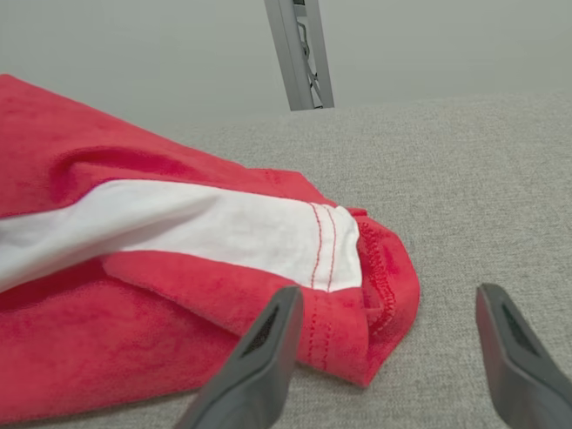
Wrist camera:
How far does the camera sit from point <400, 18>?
about 537 mm

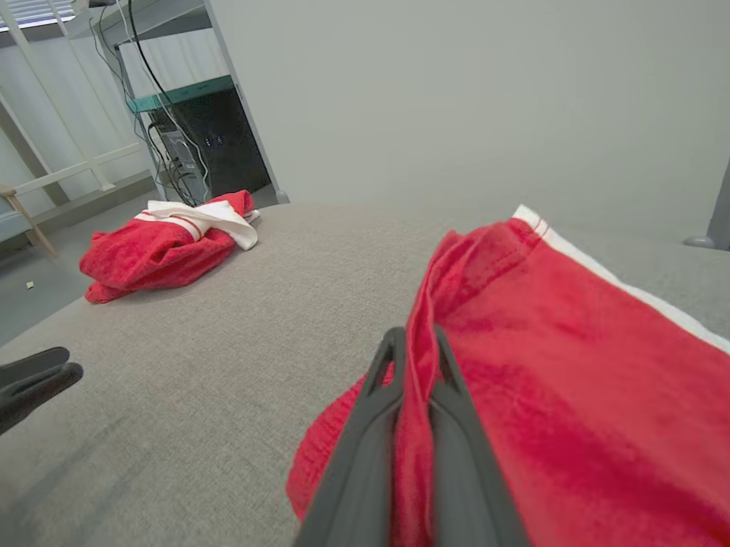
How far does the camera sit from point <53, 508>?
about 219 mm

